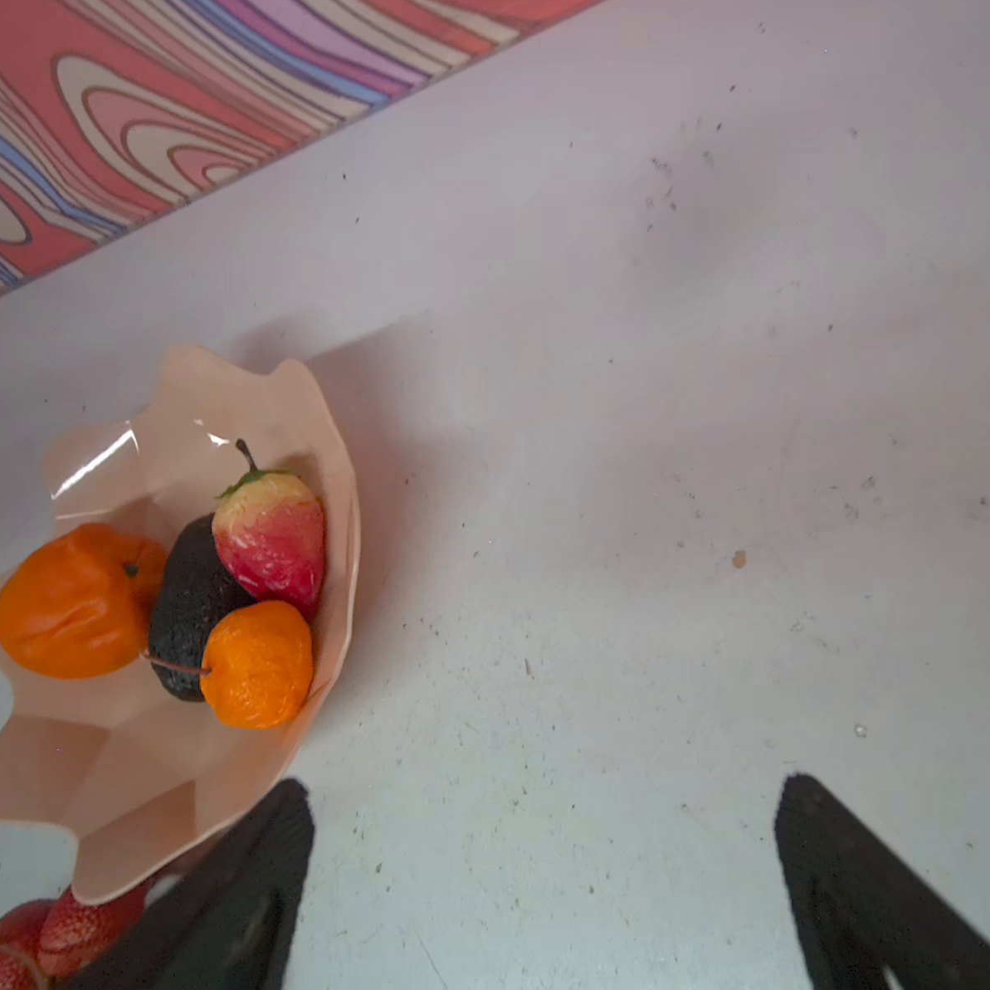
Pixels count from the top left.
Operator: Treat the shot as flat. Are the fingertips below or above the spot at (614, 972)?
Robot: above
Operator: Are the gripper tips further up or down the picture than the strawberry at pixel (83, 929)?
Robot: up
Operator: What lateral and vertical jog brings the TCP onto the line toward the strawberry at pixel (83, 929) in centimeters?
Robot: left by 19.5 centimetres, down by 18.1 centimetres
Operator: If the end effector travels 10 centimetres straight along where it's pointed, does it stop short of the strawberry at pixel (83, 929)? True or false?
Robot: false
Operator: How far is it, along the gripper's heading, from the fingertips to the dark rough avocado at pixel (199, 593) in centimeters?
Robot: 17.6 centimetres
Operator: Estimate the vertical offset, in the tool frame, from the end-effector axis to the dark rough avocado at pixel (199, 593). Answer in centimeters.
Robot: down by 8.7 centimetres
